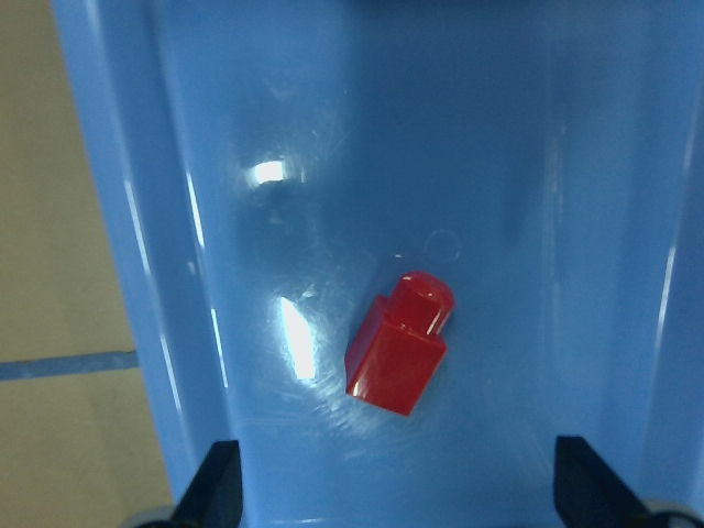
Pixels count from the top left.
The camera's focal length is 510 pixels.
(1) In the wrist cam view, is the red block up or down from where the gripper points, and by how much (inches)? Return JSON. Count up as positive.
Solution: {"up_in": 0.6}
